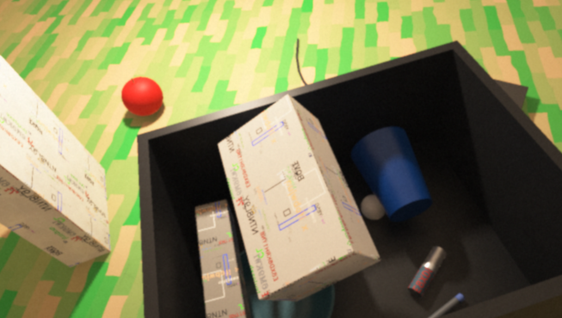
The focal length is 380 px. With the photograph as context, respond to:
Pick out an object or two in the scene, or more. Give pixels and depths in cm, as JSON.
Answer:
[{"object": "cup", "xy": [392, 173], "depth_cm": 46.1}, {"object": "box", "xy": [293, 204], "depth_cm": 33.1}, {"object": "ball", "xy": [372, 208], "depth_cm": 49.8}, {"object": "battery", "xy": [427, 272], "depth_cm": 44.8}]

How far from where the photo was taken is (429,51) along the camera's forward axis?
46.1 centimetres

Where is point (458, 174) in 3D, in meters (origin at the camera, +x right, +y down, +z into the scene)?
(0.252, 0.023, 0.536)

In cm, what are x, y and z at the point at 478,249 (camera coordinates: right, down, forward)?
(25.0, 11.4, 47.2)

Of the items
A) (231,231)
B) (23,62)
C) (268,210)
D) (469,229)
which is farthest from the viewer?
(23,62)

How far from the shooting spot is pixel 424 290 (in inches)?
17.36

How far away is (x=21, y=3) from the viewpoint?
1.088 metres

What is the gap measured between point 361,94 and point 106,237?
0.413 meters

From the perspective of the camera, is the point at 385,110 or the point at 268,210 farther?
the point at 385,110

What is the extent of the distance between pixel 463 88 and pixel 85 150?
21.77 inches

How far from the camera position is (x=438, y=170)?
55.2 centimetres

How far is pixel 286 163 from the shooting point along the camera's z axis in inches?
13.77

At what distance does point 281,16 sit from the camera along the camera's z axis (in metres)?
0.858

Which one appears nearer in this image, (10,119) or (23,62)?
(10,119)

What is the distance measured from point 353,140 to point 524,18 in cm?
47.8

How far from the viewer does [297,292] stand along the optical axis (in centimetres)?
33.8

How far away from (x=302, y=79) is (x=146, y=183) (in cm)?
39.6

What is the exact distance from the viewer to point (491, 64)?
668 mm
